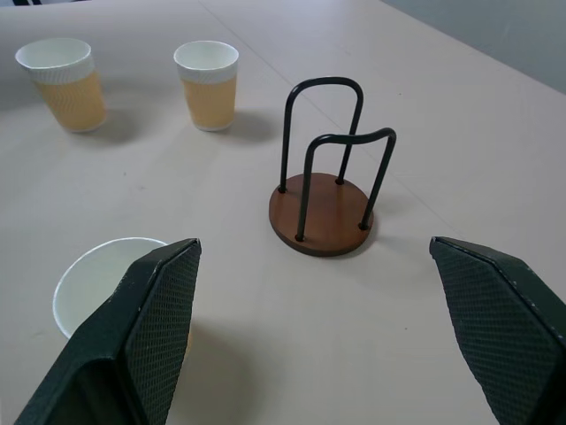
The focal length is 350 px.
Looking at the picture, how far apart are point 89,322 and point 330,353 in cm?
22.7

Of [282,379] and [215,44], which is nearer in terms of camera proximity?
[282,379]

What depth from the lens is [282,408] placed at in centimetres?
23.1

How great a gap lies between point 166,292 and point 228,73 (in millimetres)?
354

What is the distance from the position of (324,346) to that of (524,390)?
0.209 meters

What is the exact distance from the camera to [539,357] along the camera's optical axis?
0.062 meters

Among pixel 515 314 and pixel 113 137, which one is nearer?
pixel 515 314

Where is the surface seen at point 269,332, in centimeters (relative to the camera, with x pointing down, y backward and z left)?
(9.0, -26.7, 0.8)

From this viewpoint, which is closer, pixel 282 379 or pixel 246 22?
pixel 282 379

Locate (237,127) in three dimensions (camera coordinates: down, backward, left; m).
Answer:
(-0.108, -0.439, 0.053)

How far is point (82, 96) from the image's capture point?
383 mm

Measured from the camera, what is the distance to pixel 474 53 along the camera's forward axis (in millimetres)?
672

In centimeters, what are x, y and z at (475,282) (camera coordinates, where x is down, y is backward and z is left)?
(1.6, -8.1, -4.6)

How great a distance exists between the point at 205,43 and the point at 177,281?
391 millimetres

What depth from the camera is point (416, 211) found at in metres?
0.365

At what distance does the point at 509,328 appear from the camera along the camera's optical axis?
69 millimetres

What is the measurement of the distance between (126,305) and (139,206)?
11.84 inches

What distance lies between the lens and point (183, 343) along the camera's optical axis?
87 mm

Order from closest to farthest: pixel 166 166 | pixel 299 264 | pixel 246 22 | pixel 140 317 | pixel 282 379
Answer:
pixel 140 317 < pixel 282 379 < pixel 299 264 < pixel 166 166 < pixel 246 22

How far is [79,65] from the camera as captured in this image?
14.22 inches

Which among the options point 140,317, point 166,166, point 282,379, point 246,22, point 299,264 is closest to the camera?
point 140,317

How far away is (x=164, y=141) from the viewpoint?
413 millimetres

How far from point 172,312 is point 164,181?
1.026 ft
